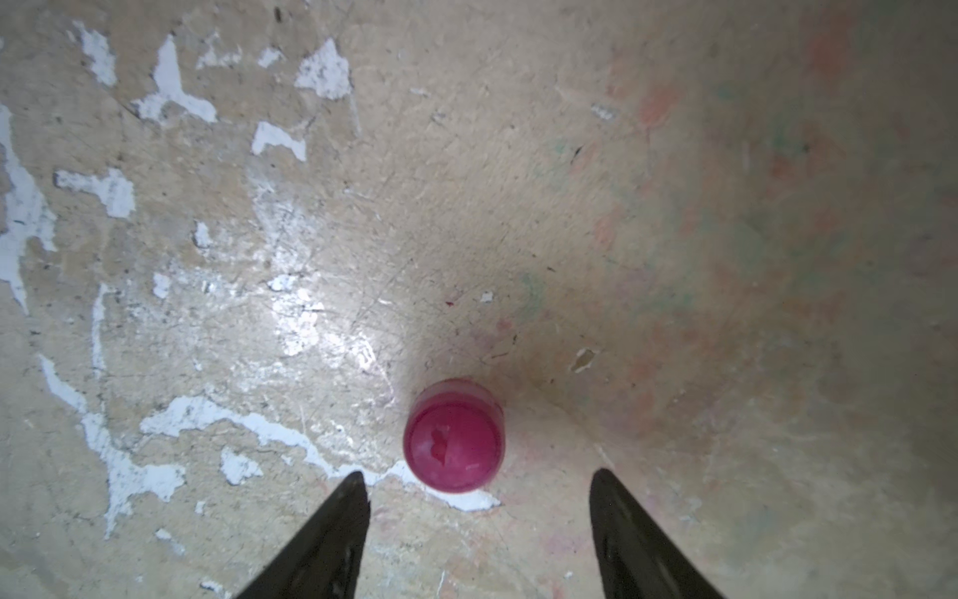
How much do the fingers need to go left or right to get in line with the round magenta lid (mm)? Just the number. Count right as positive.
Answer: -8
